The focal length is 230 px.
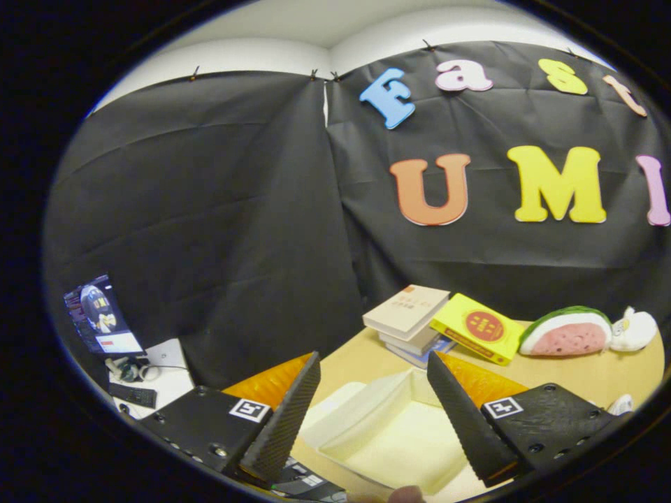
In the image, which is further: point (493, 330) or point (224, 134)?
point (224, 134)

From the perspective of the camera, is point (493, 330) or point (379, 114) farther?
point (379, 114)

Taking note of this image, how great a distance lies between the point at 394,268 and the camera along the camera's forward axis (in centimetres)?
100.8

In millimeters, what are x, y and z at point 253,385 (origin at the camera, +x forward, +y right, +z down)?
(94, -49, 80)

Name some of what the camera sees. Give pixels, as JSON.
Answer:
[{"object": "white storage box", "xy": [385, 433]}, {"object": "white shoe", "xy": [621, 404]}]

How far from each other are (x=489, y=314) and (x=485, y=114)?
2.685 ft

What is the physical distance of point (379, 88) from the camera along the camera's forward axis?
0.773 metres

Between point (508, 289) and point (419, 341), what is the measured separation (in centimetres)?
44.2

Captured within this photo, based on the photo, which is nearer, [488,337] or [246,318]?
[488,337]

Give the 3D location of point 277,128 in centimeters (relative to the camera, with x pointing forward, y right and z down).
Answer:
(79.8, -27.4, -58.8)

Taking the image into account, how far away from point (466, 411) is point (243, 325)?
0.908m

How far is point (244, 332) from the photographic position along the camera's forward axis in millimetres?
815

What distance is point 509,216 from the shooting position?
0.603 m

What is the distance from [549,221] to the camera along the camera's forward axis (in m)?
0.492

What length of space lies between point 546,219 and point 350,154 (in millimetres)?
863

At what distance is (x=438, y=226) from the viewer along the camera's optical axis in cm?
80.6

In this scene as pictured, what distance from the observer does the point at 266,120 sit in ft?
2.498

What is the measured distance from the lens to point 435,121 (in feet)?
2.266
